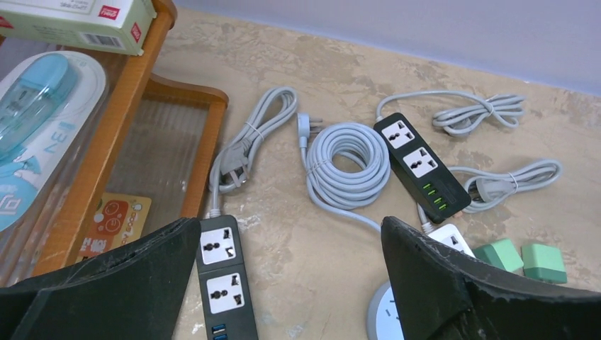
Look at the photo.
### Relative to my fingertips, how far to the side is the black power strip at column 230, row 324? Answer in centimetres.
6.6 centimetres to the left

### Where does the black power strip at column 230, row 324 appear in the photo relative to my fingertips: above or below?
Below

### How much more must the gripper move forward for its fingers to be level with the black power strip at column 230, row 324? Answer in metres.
Approx. 0.011 metres

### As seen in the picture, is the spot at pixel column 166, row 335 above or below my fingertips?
Below

